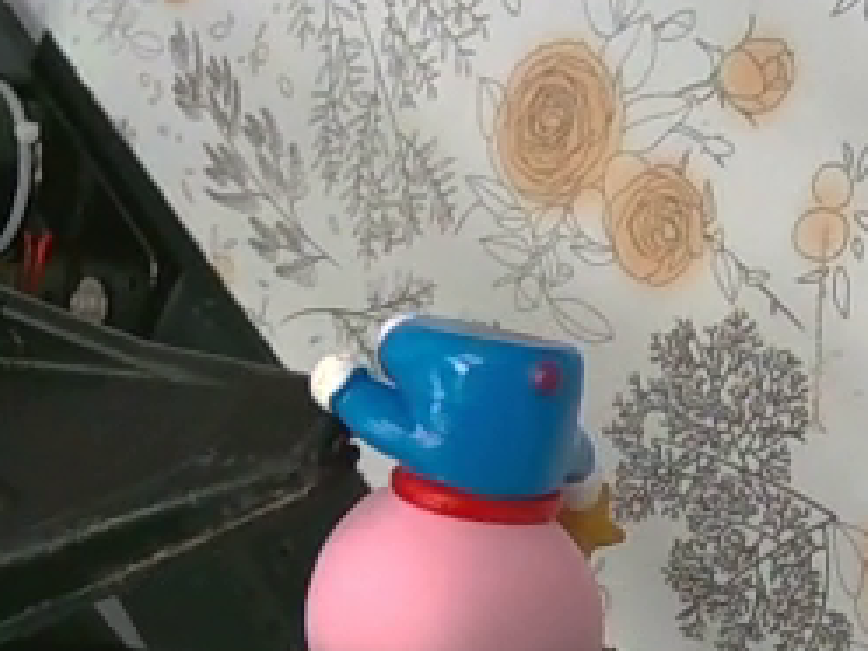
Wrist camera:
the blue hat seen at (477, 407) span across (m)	0.015
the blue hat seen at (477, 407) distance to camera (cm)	12.7
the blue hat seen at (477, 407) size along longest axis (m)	0.024
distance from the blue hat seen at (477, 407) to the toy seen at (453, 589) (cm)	1.7
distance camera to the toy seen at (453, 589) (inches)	5.0
